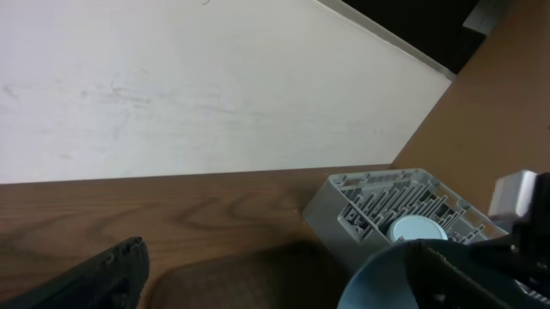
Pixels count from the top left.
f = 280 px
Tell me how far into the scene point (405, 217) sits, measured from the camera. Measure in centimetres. 54 cm.
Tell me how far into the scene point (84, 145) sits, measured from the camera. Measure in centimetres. 40 cm.
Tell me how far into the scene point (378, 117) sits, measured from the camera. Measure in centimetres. 82 cm.
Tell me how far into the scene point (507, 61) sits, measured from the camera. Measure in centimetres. 83 cm.
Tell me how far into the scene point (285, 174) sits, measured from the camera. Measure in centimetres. 69 cm.
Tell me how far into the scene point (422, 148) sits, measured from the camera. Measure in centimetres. 101 cm.
